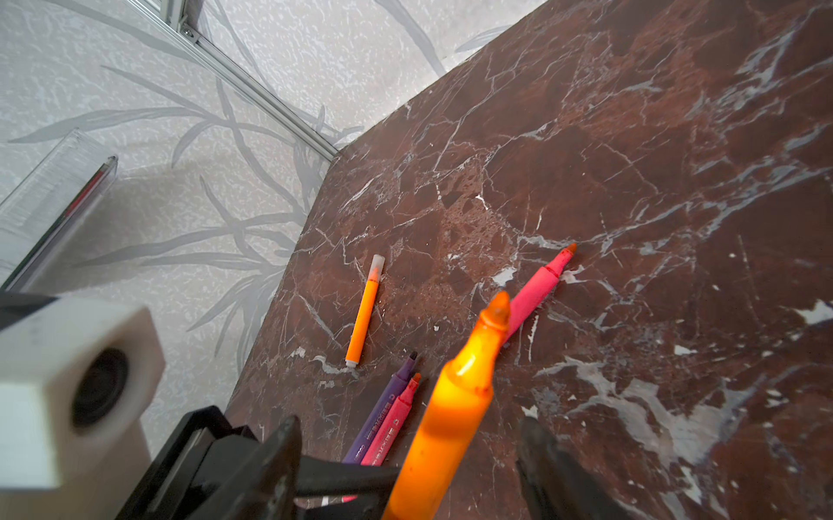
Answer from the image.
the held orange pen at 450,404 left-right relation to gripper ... Right
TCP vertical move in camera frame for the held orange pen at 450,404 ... Up
